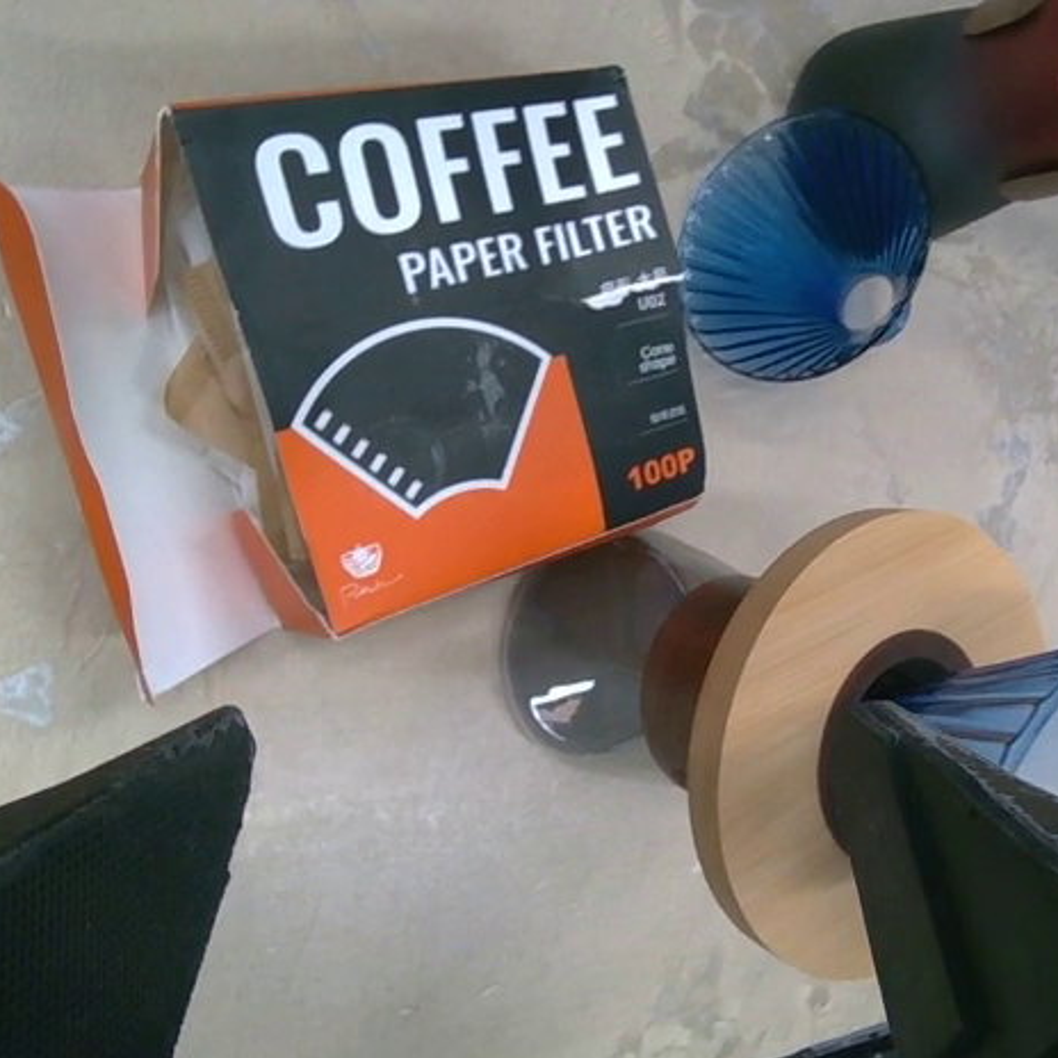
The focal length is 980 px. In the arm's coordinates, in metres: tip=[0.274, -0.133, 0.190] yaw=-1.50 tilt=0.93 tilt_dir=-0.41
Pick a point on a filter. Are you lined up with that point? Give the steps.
Filter: at (806, 226)
Where the gripper would land if it went straight down: (322, 628)
Gap right in the picture ≈ 0.185 m
Gap up in the picture ≈ 0.135 m
Picture right, in the arm's axes = (cos(yaw), sin(yaw)) = (cos(-1.50), sin(-1.50)) = (0.071, -0.997)
Picture up, in the arm's axes = (-sin(yaw), cos(yaw)) = (0.997, 0.071)
Move = gap right × picture right + gap up × picture up = 0.185 × (0.071, -0.997) + 0.135 × (0.997, 0.071) = (0.148, -0.175) m
Target = tip + move = (0.274, -0.133) + (0.148, -0.175) = (0.422, -0.308) m
Distance to move = √(0.148² + (-0.175)²) = 0.229 m
Lined up (within 0.02 m)? 0.229 ≥ 0.02, so no
